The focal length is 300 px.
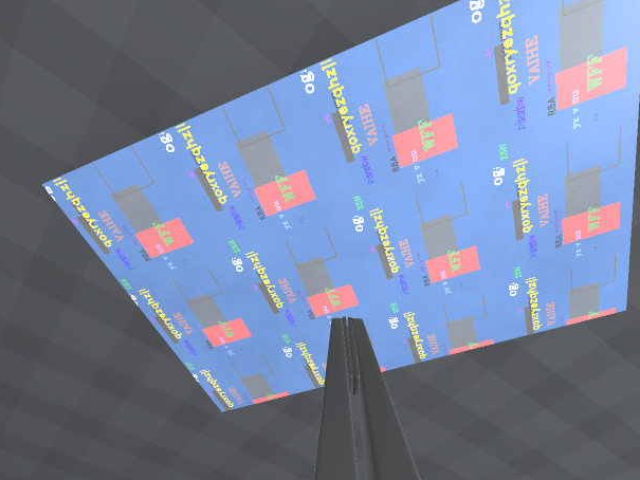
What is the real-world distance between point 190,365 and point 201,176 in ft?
0.35

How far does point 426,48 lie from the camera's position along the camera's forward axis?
0.10 m

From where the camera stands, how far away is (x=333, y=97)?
107 millimetres

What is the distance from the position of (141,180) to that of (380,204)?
9.7 centimetres

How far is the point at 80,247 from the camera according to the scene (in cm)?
15.1

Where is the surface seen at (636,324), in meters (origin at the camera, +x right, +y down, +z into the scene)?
(0.175, 0.046, 0.170)

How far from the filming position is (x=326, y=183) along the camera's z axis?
0.396ft

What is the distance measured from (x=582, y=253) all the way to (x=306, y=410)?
179 mm

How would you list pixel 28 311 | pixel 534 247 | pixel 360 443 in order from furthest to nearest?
pixel 360 443
pixel 28 311
pixel 534 247

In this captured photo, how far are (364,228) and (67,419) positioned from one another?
9.69 inches

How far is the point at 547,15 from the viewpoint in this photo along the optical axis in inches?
3.78

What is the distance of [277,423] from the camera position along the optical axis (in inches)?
8.30

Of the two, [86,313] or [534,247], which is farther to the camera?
[86,313]

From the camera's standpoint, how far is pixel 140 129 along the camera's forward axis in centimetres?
12.6

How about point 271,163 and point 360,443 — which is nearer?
point 271,163

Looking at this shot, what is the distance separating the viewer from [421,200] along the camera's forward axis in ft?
0.41

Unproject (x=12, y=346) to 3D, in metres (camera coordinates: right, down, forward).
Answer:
(-0.183, 0.063, 0.181)
